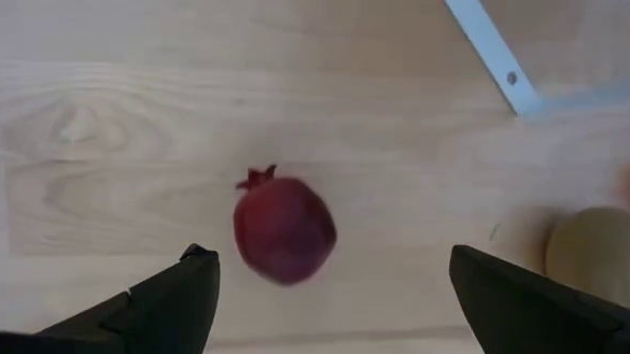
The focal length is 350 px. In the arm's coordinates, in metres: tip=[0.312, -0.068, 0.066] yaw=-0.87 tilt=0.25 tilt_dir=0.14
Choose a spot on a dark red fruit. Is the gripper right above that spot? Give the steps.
Dark red fruit: at (284, 229)
Where the gripper would land: (313, 229)
Gap right in the image ≈ -0.012 m
Gap up in the image ≈ 0.001 m
Image right, in the arm's axes = (cos(yaw), sin(yaw)) = (cos(-0.87), sin(-0.87)) = (0.645, -0.764)
Image up, in the arm's axes = (-sin(yaw), cos(yaw)) = (0.764, 0.645)
Move = gap right × image right + gap up × image up = -0.012 × (0.645, -0.764) + 0.001 × (0.764, 0.645) = (-0.007, 0.010) m
Goal = tip + move = (0.312, -0.068) + (-0.007, 0.010) = (0.305, -0.058) m
Length of the move = √((-0.007)² + 0.010²) = 0.012 m
Lined up (within 0.02 m)? 0.012 < 0.02, so yes
